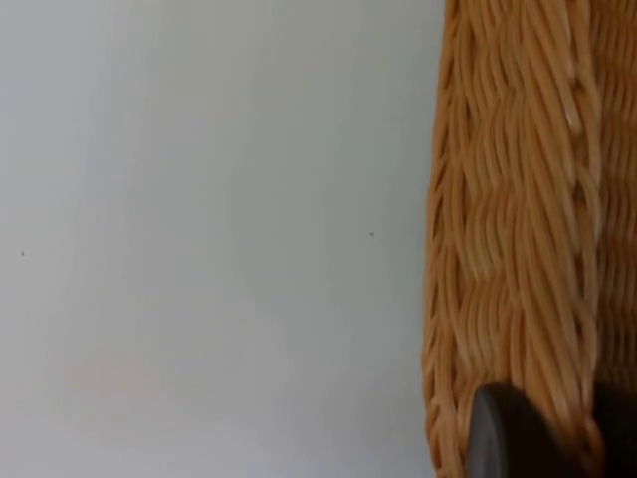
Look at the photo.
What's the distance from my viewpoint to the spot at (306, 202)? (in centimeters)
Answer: 23.4 cm
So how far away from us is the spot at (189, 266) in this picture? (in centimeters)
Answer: 21.3 cm
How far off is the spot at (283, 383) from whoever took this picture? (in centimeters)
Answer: 22.5 cm
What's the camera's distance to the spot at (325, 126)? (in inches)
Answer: 9.4 in
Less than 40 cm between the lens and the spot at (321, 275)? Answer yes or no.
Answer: yes
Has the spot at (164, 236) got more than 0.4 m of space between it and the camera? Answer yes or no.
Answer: no
